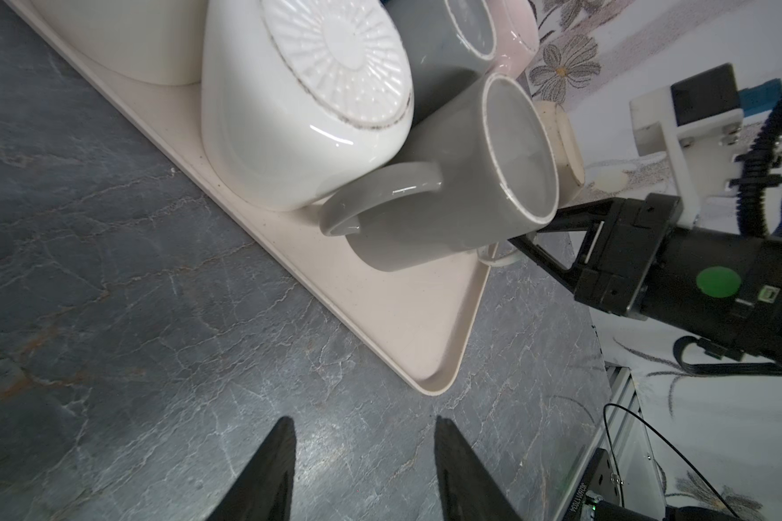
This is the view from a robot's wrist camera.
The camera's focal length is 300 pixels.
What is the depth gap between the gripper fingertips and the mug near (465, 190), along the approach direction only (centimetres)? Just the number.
6.9

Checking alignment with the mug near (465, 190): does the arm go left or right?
right

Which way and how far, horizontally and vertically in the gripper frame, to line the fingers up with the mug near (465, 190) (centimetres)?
right 4.5; up 5.5

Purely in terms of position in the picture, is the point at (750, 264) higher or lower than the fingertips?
higher

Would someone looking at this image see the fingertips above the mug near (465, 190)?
no

